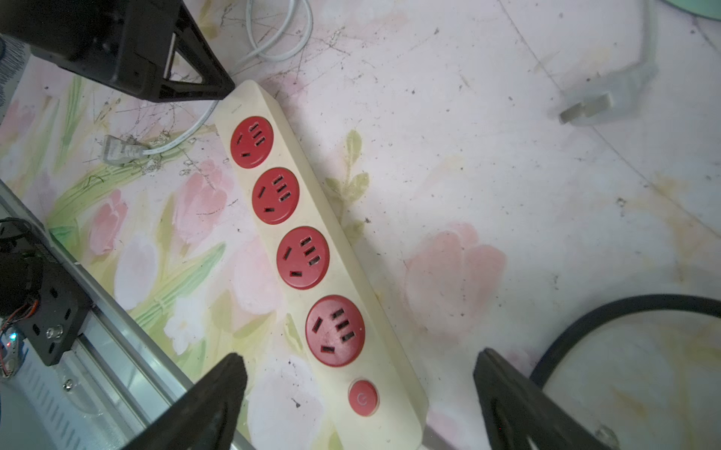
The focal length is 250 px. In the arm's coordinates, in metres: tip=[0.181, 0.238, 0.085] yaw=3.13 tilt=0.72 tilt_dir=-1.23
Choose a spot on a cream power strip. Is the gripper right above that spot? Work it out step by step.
Cream power strip: pixel (374, 396)
Where the gripper would land: (383, 334)
Offset right in the image ~ -0.005 m
Offset up in the image ~ -0.029 m
Image right, in the arm's axes = (cos(yaw), sin(yaw)) = (cos(3.13), sin(3.13)) = (-1.000, 0.012)
Image up, in the arm's axes = (-sin(yaw), cos(yaw)) = (-0.012, -1.000)
Move = offset right * image right + offset up * image up = -0.005 * (-1.000, 0.012) + (-0.029) * (-0.012, -1.000) = (0.005, 0.029) m
Target = tip + move = (0.181, 0.238) + (0.005, 0.029) = (0.186, 0.267) m
Length of the move = sqrt(0.005**2 + 0.029**2) = 0.029 m
Lined up (within 0.02 m)? 0.029 >= 0.02, so no
